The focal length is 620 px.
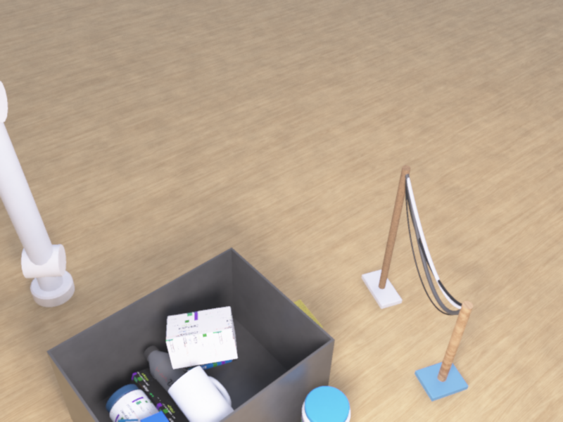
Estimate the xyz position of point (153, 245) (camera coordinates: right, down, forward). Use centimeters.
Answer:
(-32.4, 8.8, 157.0)

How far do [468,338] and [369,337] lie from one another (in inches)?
8.76

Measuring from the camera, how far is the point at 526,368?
1326 millimetres

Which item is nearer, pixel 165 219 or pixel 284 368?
pixel 284 368

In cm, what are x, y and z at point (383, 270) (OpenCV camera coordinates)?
(23.4, 13.7, 142.4)

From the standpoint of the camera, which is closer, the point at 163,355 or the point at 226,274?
the point at 163,355

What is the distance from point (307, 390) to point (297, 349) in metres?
0.10

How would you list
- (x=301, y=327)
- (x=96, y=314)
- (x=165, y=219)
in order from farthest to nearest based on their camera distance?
(x=165, y=219)
(x=96, y=314)
(x=301, y=327)

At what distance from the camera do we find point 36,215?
1243 millimetres

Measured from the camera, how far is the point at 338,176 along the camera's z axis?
180.8 cm

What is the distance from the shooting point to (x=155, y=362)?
45.86 inches

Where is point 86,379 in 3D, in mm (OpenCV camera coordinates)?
(-368, 318, 1168)

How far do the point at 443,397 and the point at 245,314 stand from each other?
445 millimetres

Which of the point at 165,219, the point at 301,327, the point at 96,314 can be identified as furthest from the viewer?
the point at 165,219

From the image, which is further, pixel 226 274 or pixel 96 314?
pixel 96 314

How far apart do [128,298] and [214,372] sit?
11.56 inches

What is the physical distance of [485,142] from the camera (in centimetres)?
196.2

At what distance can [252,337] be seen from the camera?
136.1 cm

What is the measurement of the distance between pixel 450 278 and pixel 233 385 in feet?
1.97

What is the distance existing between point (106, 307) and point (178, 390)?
0.44 m

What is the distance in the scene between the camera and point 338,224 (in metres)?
1.65

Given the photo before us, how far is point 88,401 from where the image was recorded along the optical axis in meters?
1.21

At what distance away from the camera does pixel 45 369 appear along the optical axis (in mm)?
1288
